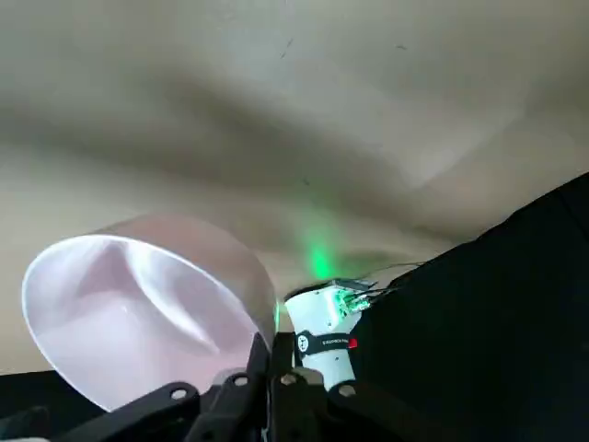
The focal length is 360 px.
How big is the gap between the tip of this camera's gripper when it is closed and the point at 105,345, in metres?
0.10

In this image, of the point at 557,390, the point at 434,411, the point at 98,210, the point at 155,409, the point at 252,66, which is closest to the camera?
the point at 155,409

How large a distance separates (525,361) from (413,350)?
24.4cm

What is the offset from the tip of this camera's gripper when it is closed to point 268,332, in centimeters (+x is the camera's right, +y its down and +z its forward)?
(-0.2, -1.1, -1.5)

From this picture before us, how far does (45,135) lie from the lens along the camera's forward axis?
13.12 inches

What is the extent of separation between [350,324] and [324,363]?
12.4 centimetres

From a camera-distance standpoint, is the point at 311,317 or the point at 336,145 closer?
the point at 336,145

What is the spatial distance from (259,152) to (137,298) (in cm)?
25.2

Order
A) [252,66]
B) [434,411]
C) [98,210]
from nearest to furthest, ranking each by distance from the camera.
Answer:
[252,66], [98,210], [434,411]

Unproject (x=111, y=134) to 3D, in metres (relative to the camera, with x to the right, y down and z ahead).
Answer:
(-0.180, -0.086, 0.347)

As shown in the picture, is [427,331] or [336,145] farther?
[427,331]

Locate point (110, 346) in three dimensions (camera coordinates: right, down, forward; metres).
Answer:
(-0.097, 0.065, 0.185)

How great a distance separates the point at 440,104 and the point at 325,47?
16.5 centimetres

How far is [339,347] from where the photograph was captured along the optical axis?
2.649 ft

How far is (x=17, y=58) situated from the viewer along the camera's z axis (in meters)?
0.27

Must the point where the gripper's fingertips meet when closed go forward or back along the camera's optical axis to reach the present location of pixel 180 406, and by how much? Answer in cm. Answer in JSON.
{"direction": "back", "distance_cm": 5.8}

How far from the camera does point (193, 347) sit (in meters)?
0.21

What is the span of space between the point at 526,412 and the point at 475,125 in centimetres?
61.5

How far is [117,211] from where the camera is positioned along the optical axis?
17.99 inches

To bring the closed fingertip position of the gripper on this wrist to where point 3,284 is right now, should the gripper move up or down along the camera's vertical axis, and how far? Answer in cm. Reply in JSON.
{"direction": "down", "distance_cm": 4.3}

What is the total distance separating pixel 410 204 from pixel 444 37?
12.22 inches

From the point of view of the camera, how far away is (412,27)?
308 mm

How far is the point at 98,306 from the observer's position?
0.18 meters

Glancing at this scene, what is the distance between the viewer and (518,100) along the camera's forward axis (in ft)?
1.37

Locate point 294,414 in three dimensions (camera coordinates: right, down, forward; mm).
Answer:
(0, 47, 87)

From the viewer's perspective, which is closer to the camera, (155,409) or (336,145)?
(155,409)

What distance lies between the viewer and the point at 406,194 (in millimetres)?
561
